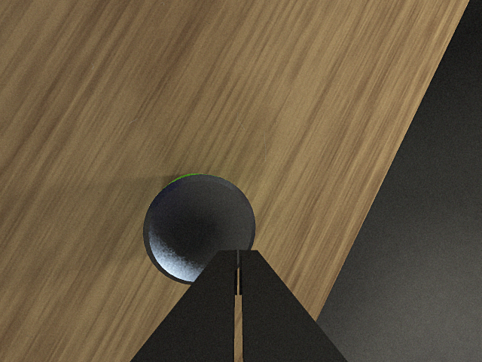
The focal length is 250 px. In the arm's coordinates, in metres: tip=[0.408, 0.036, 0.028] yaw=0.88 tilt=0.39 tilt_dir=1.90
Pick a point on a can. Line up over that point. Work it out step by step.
Can: pixel (196, 225)
Going straight down, the gripper lands at: (223, 237)
Offset right in the image: about -0.018 m
Offset up in the image: about 0.009 m
Image right, in the arm's axes = (cos(yaw), sin(yaw)) = (cos(0.88), sin(0.88)) = (0.637, 0.771)
Image up, in the arm's axes = (-sin(yaw), cos(yaw)) = (-0.771, 0.637)
Move = offset right * image right + offset up * image up = -0.018 * (0.637, 0.771) + 0.009 * (-0.771, 0.637) = (-0.018, -0.008) m
Target = tip + move = (0.408, 0.036) + (-0.018, -0.008) = (0.390, 0.028) m
Distance to move = sqrt((-0.018)^2 + (-0.008)^2) = 0.01970 m
Lined up before moving (within 0.02 m)? 0.01970 < 0.02, so yes
